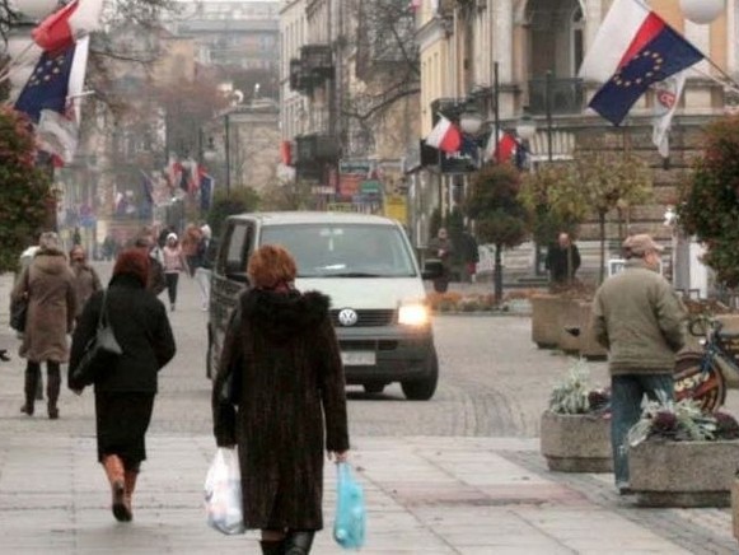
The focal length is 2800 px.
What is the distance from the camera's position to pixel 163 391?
98.9 ft

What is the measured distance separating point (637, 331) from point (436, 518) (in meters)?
1.85

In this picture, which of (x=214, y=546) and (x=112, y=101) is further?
(x=112, y=101)

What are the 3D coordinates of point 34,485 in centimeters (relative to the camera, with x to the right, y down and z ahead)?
(-219, 136, 1833)

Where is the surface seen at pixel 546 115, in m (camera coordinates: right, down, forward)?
(4.36, -4.00, 69.21)

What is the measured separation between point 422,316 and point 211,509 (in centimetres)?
1569

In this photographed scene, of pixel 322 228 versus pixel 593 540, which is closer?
pixel 593 540

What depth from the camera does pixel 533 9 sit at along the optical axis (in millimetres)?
75772

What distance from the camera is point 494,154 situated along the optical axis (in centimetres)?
6526

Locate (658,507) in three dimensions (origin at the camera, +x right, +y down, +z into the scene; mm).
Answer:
(1735, 1379, 16852)

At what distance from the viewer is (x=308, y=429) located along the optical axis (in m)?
12.2

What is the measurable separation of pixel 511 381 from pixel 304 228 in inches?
183

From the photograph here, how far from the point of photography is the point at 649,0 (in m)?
68.3

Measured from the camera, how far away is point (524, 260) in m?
73.0

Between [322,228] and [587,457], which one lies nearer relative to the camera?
[587,457]

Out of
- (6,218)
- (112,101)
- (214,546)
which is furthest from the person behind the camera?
(112,101)

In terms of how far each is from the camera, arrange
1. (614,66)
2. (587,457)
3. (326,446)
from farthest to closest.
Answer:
1. (614,66)
2. (587,457)
3. (326,446)

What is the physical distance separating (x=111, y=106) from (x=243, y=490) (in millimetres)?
40905

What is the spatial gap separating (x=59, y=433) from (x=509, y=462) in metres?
4.72

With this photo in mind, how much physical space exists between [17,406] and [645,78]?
6911mm

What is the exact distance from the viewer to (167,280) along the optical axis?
54.3m

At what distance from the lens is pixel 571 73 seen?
7453 centimetres

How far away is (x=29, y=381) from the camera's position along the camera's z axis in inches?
996
